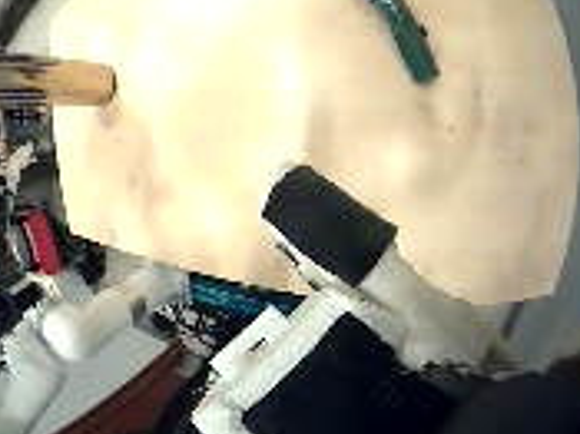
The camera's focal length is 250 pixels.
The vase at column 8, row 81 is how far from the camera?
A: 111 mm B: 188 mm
B
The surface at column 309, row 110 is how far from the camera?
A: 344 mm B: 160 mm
A
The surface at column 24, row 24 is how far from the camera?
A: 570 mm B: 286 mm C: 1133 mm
C
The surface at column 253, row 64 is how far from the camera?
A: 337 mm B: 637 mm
A
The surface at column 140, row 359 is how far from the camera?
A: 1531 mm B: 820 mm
A
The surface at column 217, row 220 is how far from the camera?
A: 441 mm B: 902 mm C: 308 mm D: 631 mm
A
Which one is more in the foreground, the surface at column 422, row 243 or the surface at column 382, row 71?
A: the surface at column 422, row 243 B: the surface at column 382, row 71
B
